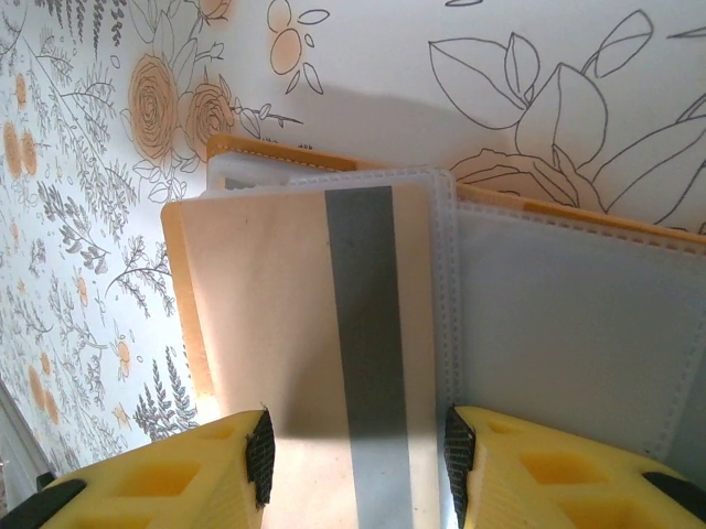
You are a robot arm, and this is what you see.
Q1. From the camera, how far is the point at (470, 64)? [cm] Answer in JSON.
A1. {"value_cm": 8.5}

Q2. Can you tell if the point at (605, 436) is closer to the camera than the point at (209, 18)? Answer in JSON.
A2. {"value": true}

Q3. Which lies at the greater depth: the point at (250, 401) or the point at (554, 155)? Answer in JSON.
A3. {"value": "point at (250, 401)"}

